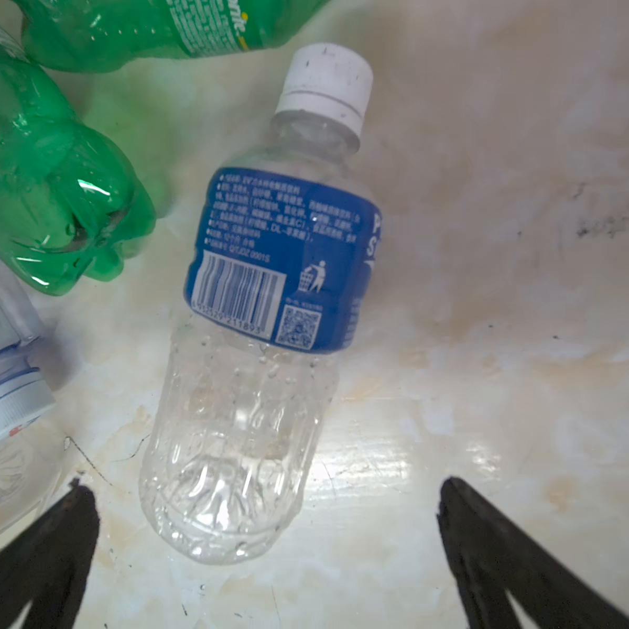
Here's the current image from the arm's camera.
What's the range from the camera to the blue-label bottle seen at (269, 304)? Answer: 10.2cm
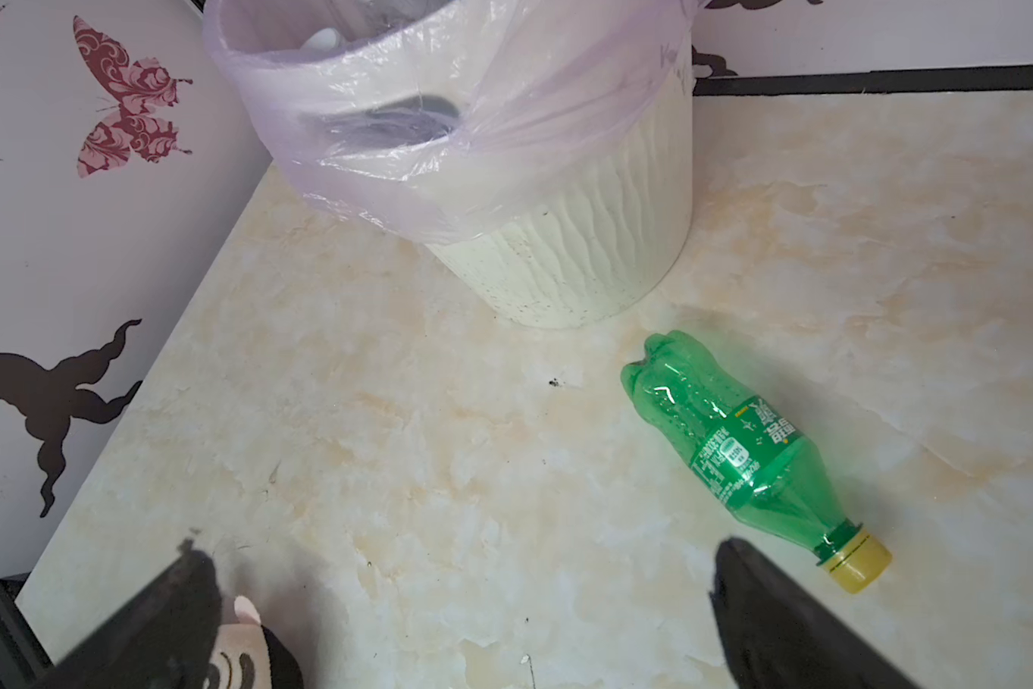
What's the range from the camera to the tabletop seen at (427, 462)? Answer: 44.0cm
